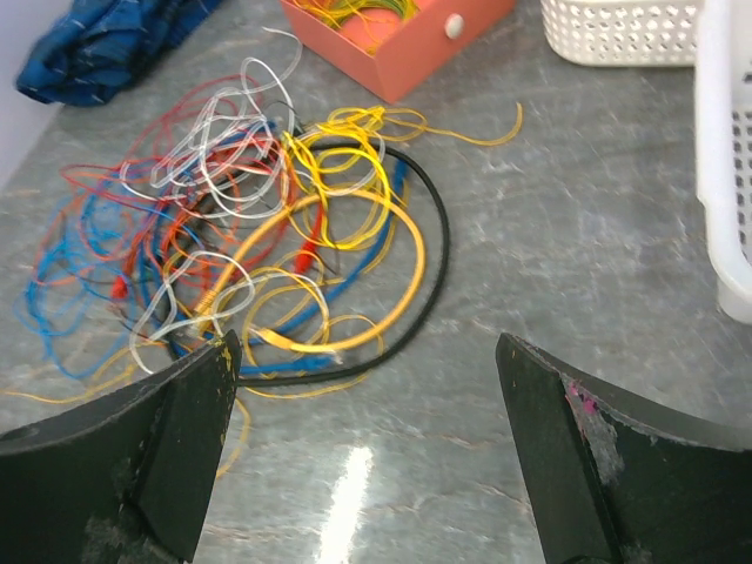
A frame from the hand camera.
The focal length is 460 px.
Question: can u tell if the white basket @ column 596, row 32 is left or right of gripper
Answer: right

Question: Along the tool's pointing axis, how far past the tip is the white basket @ column 596, row 32 (inches)? Digits only.
Answer: 12.8

